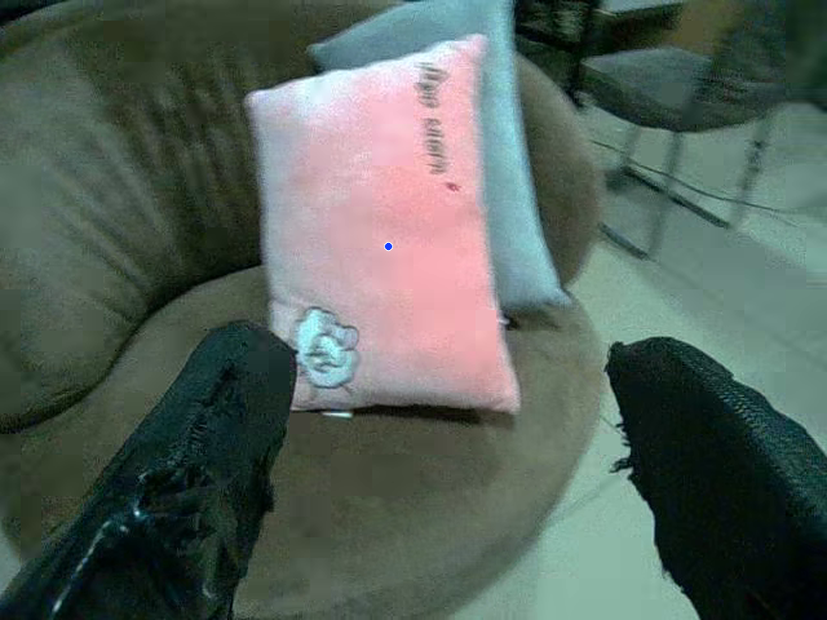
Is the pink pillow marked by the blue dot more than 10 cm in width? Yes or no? Yes
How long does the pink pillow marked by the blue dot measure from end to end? 36.7 cm or so.
